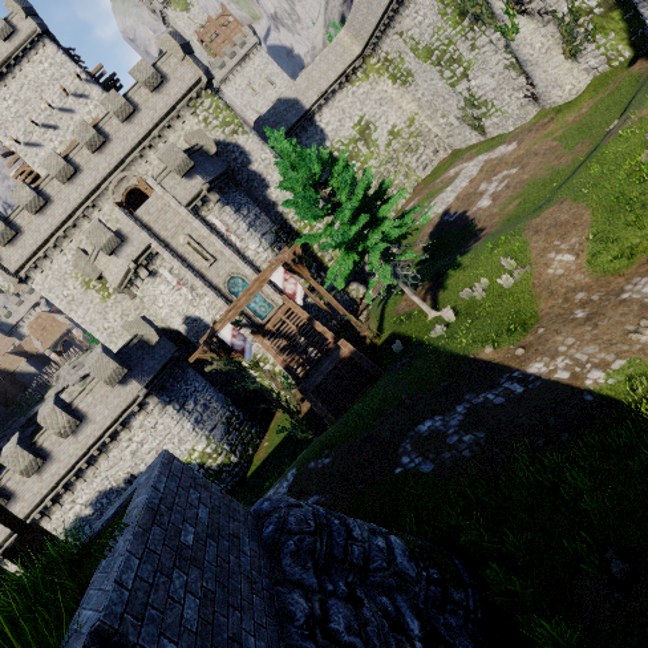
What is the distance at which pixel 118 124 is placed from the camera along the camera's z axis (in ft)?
98.6

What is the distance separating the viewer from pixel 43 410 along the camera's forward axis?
24066 mm

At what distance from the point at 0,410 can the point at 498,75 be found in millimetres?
74799

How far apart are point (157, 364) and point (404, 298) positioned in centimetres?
1572

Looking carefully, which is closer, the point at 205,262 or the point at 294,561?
the point at 294,561

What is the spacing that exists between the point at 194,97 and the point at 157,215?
9.84 metres

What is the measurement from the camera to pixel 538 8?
26.4m

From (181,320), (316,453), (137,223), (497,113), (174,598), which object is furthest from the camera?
(497,113)

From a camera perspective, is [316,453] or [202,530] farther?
[316,453]

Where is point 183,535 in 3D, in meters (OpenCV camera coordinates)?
(-1.67, 2.52, 5.02)

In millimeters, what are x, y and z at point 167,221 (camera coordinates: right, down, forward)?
(-10600, -6989, 28595)

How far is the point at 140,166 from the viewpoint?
3098 cm

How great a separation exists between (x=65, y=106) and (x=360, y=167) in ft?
92.6

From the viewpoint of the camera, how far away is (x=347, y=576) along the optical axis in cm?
665

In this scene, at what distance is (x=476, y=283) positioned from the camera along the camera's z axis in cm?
1883

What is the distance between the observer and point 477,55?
32.3m

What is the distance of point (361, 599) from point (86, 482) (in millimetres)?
25041

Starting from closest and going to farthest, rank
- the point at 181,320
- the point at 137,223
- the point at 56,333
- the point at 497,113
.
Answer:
the point at 137,223
the point at 181,320
the point at 497,113
the point at 56,333

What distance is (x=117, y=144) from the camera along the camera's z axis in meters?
30.2

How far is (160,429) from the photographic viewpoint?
26.1 meters

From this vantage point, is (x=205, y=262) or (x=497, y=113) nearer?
(x=205, y=262)

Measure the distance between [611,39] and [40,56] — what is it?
45038mm

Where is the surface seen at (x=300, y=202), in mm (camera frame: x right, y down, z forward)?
(-1018, -5267, 18387)
